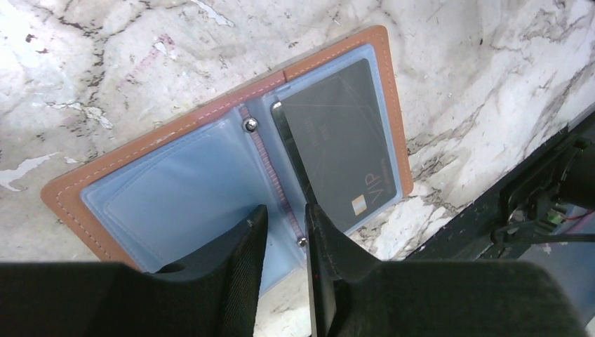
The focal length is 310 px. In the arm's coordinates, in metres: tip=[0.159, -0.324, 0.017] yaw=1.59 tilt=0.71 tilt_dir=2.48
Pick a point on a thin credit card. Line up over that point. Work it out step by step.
Thin credit card: at (327, 119)
Where the gripper would land: (280, 205)
Error right in the picture ~ 0.023 m
Error up in the picture ~ 0.043 m
Picture right, in the arm's axes = (cos(yaw), sin(yaw)) = (cos(1.59), sin(1.59)) = (-0.019, 1.000)
Picture up, in the arm's axes = (-sin(yaw), cos(yaw)) = (-1.000, -0.019)
Move = error right * picture right + error up * picture up = 0.023 * (-0.019, 1.000) + 0.043 * (-1.000, -0.019) = (-0.043, 0.022) m
Goal = tip + move = (0.159, -0.324) + (-0.043, 0.022) = (0.116, -0.302) m
Distance to move = sqrt((-0.043)**2 + 0.022**2) = 0.048 m
Already lined up (within 0.02 m)? 0.048 >= 0.02, so no
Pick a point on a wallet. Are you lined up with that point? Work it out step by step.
Wallet: at (292, 143)
Where the gripper would land: (280, 205)
Error right in the picture ~ 0.005 m
Error up in the picture ~ 0.033 m
Picture right, in the arm's axes = (cos(yaw), sin(yaw)) = (cos(1.59), sin(1.59)) = (-0.019, 1.000)
Picture up, in the arm's axes = (-sin(yaw), cos(yaw)) = (-1.000, -0.019)
Move = error right * picture right + error up * picture up = 0.005 * (-0.019, 1.000) + 0.033 * (-1.000, -0.019) = (-0.033, 0.004) m
Goal = tip + move = (0.159, -0.324) + (-0.033, 0.004) = (0.126, -0.320) m
Distance to move = sqrt((-0.033)**2 + 0.004**2) = 0.033 m
Lined up (within 0.02 m)? 0.033 >= 0.02, so no
